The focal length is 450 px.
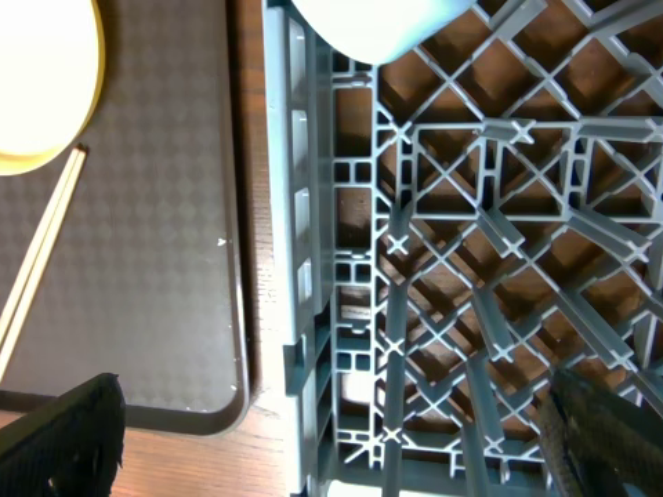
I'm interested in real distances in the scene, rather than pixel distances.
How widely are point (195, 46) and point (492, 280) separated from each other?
0.816ft

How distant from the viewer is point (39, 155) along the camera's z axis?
32.9 cm

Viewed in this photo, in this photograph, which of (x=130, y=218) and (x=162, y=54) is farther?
(x=130, y=218)

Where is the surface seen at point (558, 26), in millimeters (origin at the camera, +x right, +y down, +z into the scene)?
(129, -126, 253)

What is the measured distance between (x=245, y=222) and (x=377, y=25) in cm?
17.9

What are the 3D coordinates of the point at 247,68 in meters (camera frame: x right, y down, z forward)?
(-0.055, -0.118, 0.292)

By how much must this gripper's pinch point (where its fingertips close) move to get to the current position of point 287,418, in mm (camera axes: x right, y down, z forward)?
(-23, 59, 151)

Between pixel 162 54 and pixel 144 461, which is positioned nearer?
pixel 162 54

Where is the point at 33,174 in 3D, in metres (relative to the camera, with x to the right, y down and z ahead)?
(-0.230, -0.057, 0.340)

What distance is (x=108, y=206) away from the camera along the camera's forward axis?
0.336 metres

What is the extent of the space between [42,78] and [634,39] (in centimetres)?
38.0

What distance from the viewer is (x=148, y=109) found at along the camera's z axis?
31.0 cm

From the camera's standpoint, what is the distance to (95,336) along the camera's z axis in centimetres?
37.3

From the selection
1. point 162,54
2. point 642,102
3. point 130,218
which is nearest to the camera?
point 642,102

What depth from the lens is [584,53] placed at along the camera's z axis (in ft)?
0.830

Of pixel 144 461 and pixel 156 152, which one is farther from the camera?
pixel 144 461

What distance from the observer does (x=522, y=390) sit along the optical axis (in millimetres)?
310

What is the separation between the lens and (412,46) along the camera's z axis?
0.661 ft

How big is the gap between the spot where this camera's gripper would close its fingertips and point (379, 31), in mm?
155

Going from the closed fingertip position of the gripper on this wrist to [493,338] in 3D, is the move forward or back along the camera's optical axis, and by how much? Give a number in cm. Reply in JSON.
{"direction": "forward", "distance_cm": 13.2}

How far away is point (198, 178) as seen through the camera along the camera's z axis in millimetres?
318

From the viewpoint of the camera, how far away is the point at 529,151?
0.268 m

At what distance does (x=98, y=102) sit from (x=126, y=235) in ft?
0.320

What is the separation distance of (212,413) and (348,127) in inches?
10.11

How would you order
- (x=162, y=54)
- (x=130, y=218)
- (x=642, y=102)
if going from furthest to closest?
(x=130, y=218) > (x=162, y=54) > (x=642, y=102)

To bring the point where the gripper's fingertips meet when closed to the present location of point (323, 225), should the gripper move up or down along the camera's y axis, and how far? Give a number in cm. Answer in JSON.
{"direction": "up", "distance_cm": 4.9}

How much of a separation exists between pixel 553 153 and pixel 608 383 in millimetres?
167
